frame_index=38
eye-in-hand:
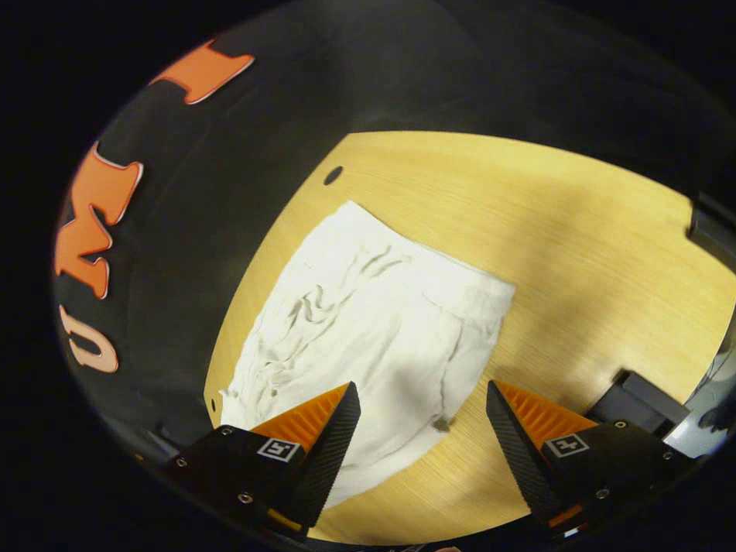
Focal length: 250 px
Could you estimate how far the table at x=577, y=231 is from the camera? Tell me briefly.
Close to 0.154 meters.

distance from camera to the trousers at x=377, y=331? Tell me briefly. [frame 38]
About 0.244 meters.

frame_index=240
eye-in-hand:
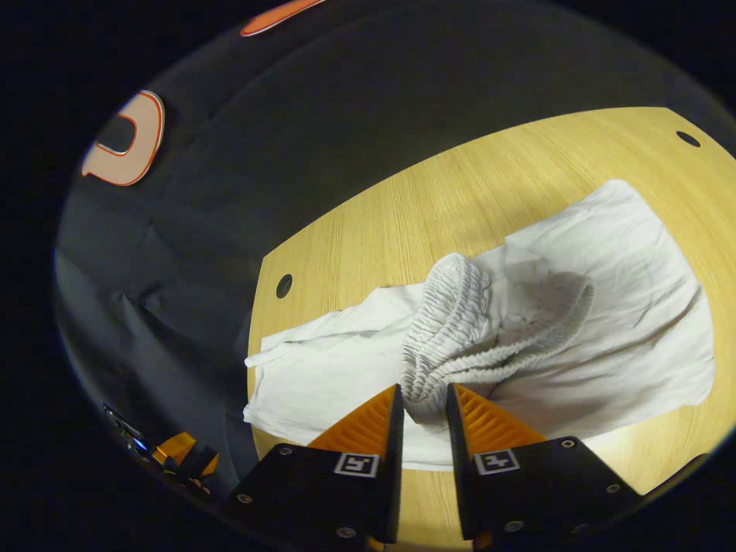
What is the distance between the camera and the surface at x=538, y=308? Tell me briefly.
0.146 meters.

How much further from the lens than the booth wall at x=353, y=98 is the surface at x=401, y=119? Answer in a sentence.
That's about 0.040 meters.

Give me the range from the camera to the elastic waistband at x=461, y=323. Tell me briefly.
Close to 0.156 meters.

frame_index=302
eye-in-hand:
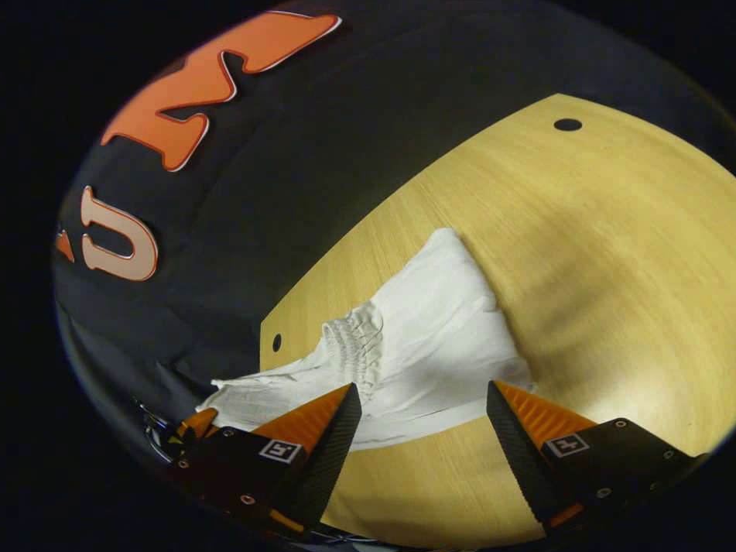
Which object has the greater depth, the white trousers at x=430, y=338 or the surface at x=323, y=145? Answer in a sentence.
The more distant is the surface at x=323, y=145.

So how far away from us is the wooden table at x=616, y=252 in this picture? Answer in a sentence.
The wooden table at x=616, y=252 sits about 0.159 meters away.

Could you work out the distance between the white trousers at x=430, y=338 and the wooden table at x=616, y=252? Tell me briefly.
Estimated: 0.238 meters.

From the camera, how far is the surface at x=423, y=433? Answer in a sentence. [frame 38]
I'd estimate 0.170 meters.

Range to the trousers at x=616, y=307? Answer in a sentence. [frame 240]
I'd estimate 0.111 meters.

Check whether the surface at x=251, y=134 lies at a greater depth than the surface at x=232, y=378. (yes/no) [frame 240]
no

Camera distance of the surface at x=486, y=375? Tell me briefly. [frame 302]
Roughly 0.178 meters.

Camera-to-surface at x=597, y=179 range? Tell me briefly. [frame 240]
Looks like 0.182 meters.

